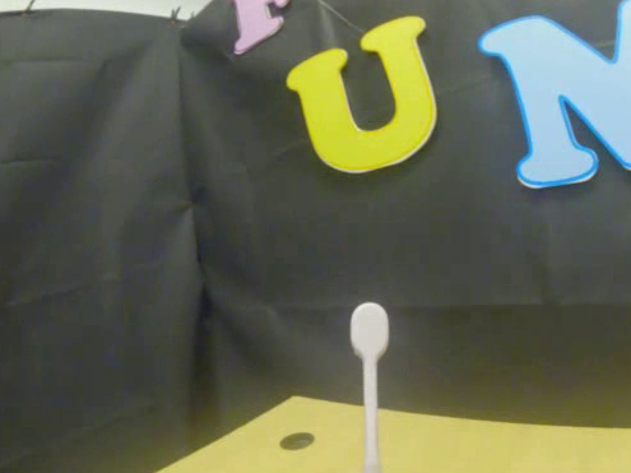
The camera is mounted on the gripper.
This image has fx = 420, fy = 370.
Tell me which of pixel (142, 133) and pixel (553, 397) sits nearer to the lens.
1) pixel (142, 133)
2) pixel (553, 397)
2

I want the one farther from the camera, pixel (222, 177) or pixel (482, 51).
1) pixel (222, 177)
2) pixel (482, 51)
1

Can you tell how far pixel (208, 403) is from the camera?
1) 3290 mm
2) 6219 mm
3) 921 mm
4) 1741 mm
3

